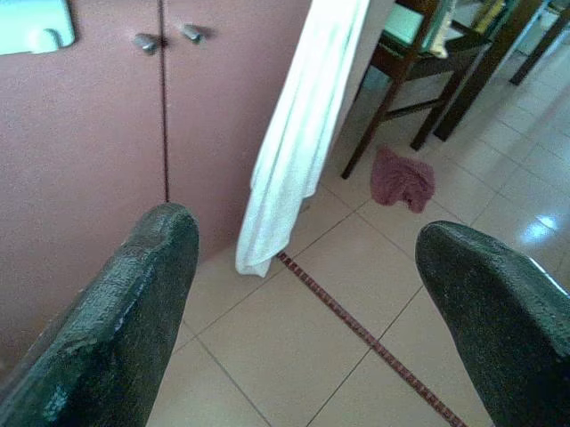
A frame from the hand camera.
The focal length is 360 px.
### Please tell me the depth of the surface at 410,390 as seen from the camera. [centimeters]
Approx. 83.3 centimeters

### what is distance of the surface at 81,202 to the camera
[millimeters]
Approx. 478 millimeters

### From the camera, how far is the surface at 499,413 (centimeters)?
Approx. 6.9 centimeters

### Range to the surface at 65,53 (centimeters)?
Approx. 33.8 centimeters

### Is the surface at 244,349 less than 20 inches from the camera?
No

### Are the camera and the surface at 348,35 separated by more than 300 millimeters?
Yes

